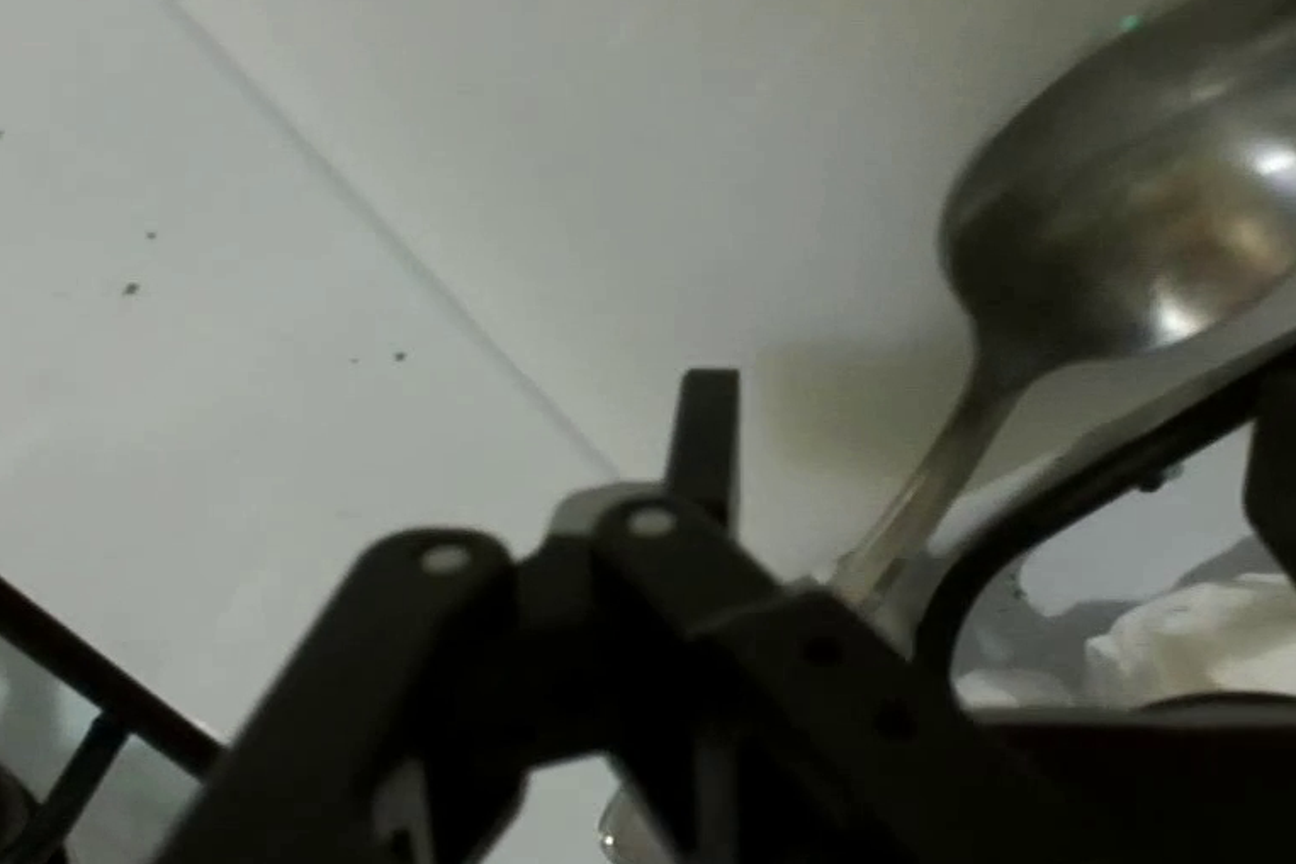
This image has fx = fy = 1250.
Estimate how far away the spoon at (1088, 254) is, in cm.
13.9
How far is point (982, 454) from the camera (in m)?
0.16
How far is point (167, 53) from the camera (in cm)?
15.3
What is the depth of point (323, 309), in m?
0.17
